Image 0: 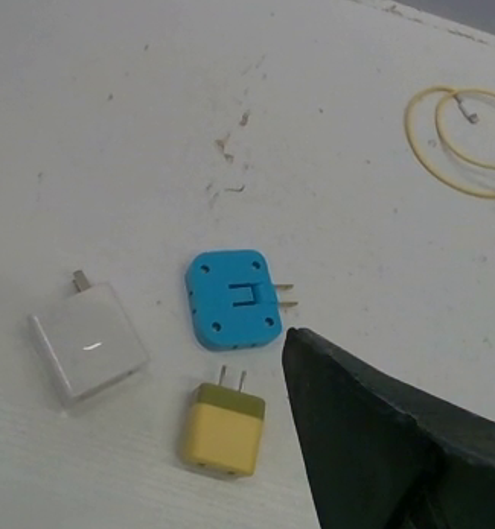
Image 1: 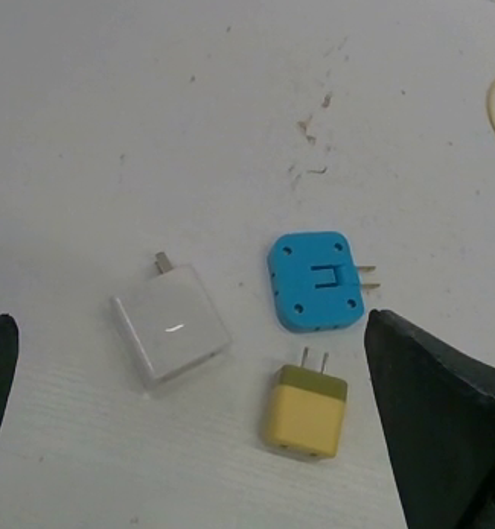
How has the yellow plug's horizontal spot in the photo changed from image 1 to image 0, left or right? left
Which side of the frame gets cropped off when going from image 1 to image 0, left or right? left
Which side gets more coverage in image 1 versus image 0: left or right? left
